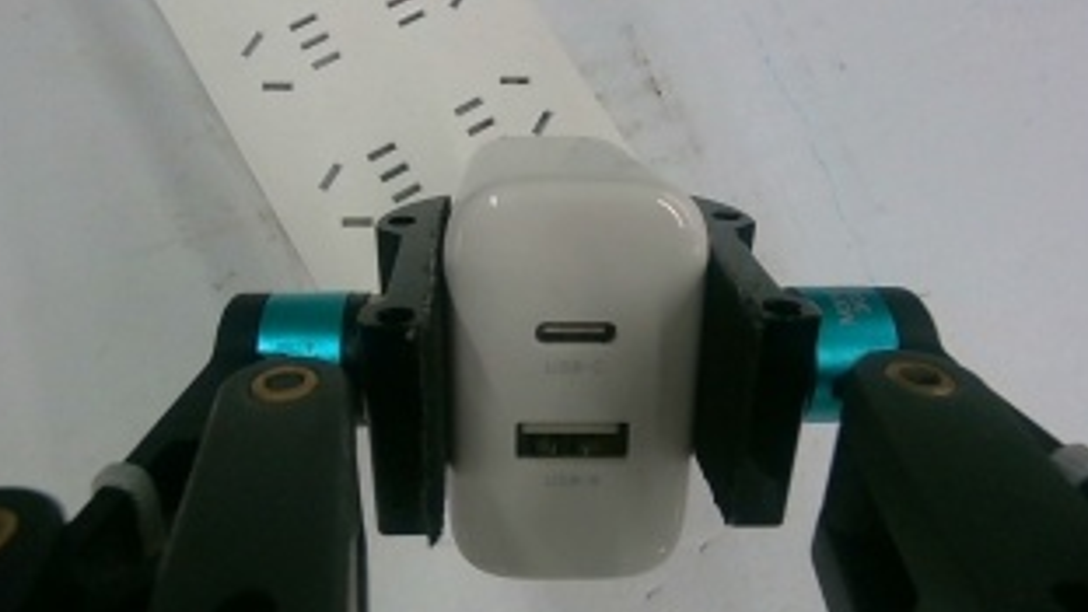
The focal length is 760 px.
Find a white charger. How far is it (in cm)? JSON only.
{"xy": [561, 358], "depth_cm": 9.6}
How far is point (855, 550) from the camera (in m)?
0.074
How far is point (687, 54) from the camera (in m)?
0.237
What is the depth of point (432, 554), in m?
0.197
